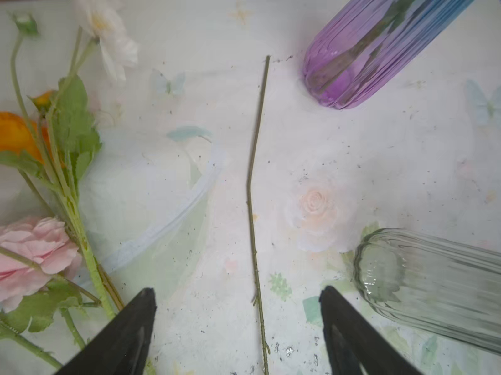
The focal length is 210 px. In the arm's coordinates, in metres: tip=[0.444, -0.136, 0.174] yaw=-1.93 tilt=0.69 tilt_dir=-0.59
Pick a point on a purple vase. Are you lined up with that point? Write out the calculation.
Purple vase: pixel (376, 34)
Going straight down, the gripper lands at: (211, 256)
Offset right in the image ≈ 0.152 m
Offset up in the image ≈ 0.204 m
Image right, in the arm's axes = (cos(yaw), sin(yaw)) = (cos(-1.93), sin(-1.93)) = (-0.352, -0.936)
Image up, in the arm's axes = (-sin(yaw), cos(yaw)) = (0.936, -0.352)
Move = offset right × image right + offset up × image up = 0.152 × (-0.352, -0.936) + 0.204 × (0.936, -0.352) = (0.137, -0.214) m
Goal = tip + move = (0.444, -0.136) + (0.137, -0.214) = (0.581, -0.350) m
Length of the move = √(0.137² + (-0.214)²) = 0.254 m
Lined up (within 0.02 m)? 0.254 ≥ 0.02, so no
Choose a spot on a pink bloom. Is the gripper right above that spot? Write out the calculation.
Pink bloom: pixel (32, 237)
Going straight down, the gripper lands at: (211, 256)
Offset right in the image ≈ -0.157 m
Offset up in the image ≈ 0.025 m
Image right, in the arm's axes = (cos(yaw), sin(yaw)) = (cos(-1.93), sin(-1.93)) = (-0.352, -0.936)
Image up, in the arm's axes = (-sin(yaw), cos(yaw)) = (0.936, -0.352)
Move = offset right × image right + offset up × image up = -0.157 × (-0.352, -0.936) + 0.025 × (0.936, -0.352) = (0.079, 0.138) m
Goal = tip + move = (0.444, -0.136) + (0.079, 0.138) = (0.523, 0.002) m
Length of the move = √(0.079² + 0.138²) = 0.159 m
Lined up (within 0.02 m)? 0.159 ≥ 0.02, so no
